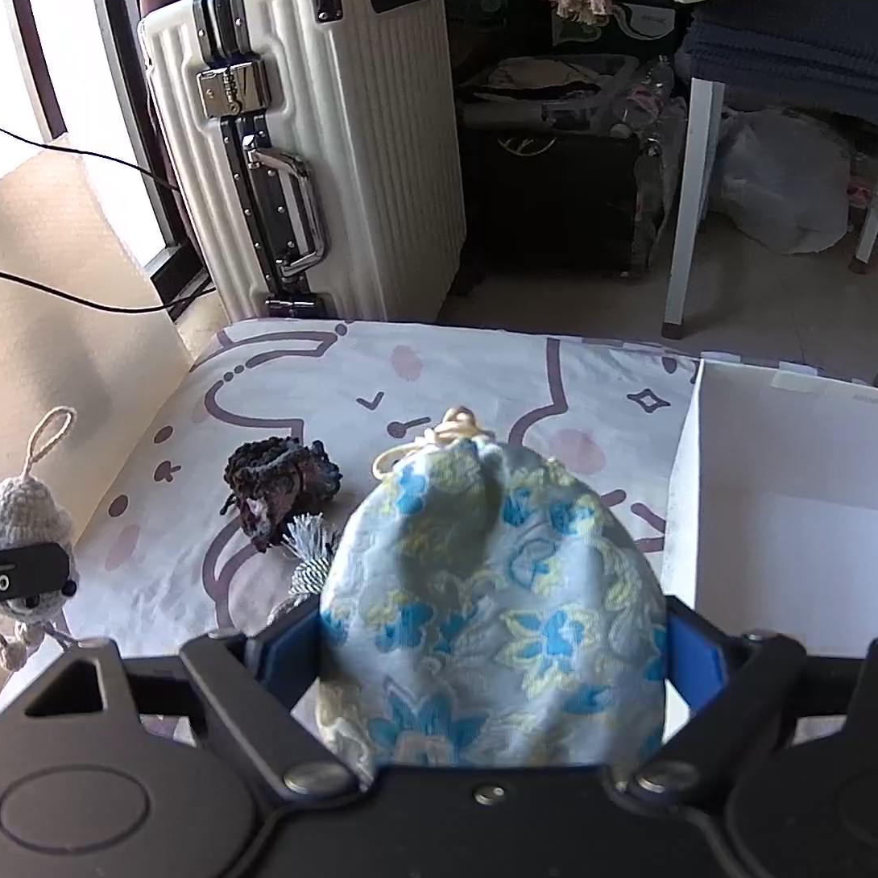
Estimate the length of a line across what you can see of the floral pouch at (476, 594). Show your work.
Physical size ≈ 7.1 cm
Opposite edges: (320, 600), (662, 589)
Size in the image = √((662 − 320)² + (600 − 589)²) = 342 px
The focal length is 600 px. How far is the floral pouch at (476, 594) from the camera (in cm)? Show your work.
Depth = focal length × physical size / size in the image = 600 × 7.1 / 342 = 12.5 cm
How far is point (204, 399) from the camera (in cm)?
54.2
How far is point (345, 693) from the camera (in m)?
0.108
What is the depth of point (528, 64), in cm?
96.2
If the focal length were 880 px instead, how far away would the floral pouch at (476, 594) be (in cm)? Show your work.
Depth = focal length × physical size / size in the image = 880 × 7.1 / 342 = 18.3 cm
